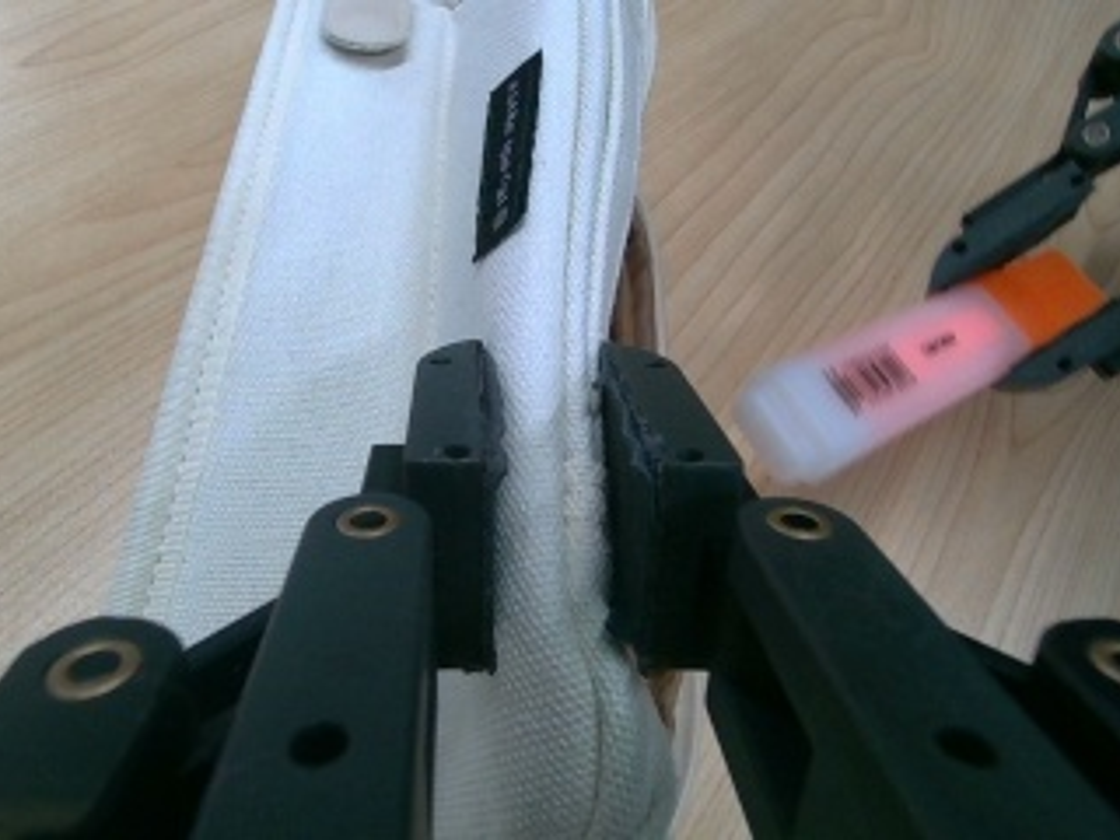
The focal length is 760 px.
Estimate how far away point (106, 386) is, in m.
0.174
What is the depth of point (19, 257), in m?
0.184
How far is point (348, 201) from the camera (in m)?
0.193
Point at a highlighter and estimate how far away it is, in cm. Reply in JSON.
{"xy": [831, 404], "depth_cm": 15.4}
